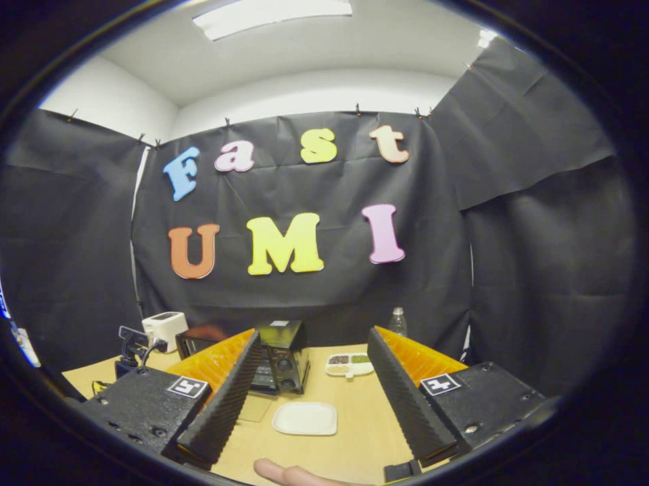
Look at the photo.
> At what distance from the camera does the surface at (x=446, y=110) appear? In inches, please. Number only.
34.1
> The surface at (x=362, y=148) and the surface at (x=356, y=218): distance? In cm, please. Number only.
47.4
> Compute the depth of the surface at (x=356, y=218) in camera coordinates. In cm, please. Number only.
101.5
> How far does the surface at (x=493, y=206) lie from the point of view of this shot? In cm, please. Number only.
72.7
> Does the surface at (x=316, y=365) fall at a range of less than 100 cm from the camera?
Yes.
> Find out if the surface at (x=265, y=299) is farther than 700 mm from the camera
Yes.
